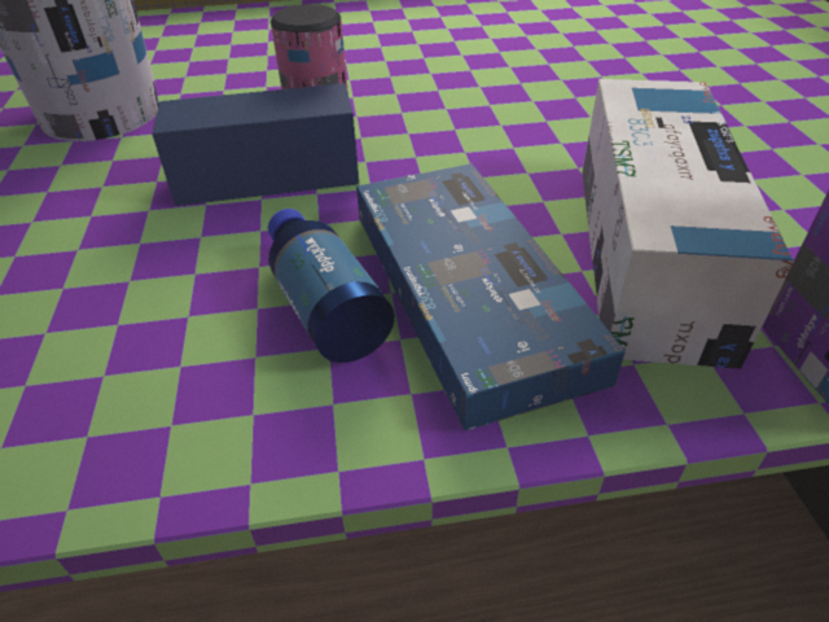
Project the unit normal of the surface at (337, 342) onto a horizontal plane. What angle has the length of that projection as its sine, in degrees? 90
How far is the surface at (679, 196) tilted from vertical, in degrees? 90
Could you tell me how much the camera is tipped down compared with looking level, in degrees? 43
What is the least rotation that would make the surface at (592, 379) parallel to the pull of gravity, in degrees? 0
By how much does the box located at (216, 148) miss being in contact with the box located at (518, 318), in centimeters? 5.5
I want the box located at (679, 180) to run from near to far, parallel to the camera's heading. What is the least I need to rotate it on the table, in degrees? 8
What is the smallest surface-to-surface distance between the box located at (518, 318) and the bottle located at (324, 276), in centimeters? 1.6
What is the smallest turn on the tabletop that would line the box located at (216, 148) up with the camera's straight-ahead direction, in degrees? 80
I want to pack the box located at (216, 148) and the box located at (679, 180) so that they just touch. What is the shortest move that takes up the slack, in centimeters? 20.8
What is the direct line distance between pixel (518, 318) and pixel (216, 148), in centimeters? 31.0
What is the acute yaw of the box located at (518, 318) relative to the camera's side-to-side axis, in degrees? 71
